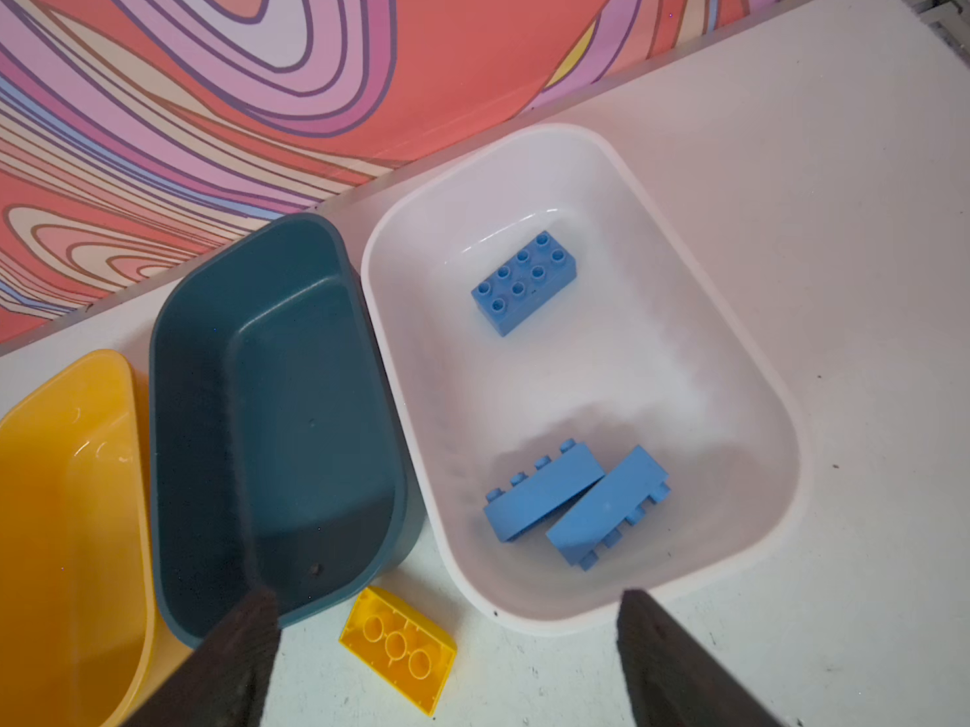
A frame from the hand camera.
If the photo were flipped vertically, which side would the dark blue container near <284, 486> be on, right or left?

left

If the items were listed from top to bottom as they appear in the image, would the blue lego near <538, 272> come after the yellow lego near <389, 636>?

no

Relative to the blue lego near <538, 272>, is a leftward gripper move in the camera view a move toward or away from it?

away from

